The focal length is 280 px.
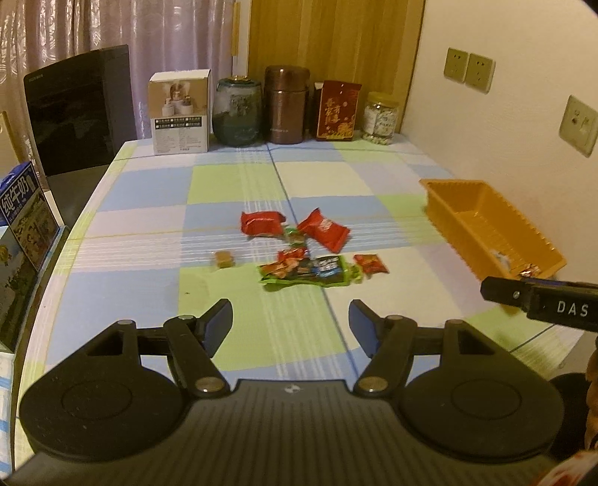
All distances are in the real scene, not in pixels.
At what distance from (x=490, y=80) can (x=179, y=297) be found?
0.746 m

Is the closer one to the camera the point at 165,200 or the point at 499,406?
the point at 499,406

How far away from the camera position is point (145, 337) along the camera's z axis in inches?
3.25

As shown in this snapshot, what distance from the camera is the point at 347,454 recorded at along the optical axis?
39 millimetres

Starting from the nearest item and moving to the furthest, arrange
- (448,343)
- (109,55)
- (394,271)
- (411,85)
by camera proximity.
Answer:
(448,343) < (394,271) < (109,55) < (411,85)

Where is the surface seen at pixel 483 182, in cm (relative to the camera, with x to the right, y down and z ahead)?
(41.2, -11.7, 48.9)

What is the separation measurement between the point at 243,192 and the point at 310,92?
1.234 feet

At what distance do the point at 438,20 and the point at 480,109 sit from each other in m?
0.314

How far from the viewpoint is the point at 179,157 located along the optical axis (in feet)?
1.916

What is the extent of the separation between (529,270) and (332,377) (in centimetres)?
40.3

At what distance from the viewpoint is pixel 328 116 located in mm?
660

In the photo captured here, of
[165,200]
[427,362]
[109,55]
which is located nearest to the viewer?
[427,362]

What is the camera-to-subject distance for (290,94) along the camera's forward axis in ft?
1.967

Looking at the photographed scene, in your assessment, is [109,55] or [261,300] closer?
[261,300]

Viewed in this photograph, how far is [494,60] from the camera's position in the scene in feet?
1.356

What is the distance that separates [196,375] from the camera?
0.208 ft

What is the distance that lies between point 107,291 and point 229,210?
231mm

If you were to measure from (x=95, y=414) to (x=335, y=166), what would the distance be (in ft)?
2.004

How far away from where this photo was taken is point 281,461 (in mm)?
38

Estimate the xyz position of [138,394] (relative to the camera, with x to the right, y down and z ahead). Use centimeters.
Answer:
(-3.6, 3.7, 5.1)

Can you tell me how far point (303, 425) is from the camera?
0.158 ft

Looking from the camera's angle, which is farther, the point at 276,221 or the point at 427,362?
the point at 276,221

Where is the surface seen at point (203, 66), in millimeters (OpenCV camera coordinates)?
(-459, -898, 1226)
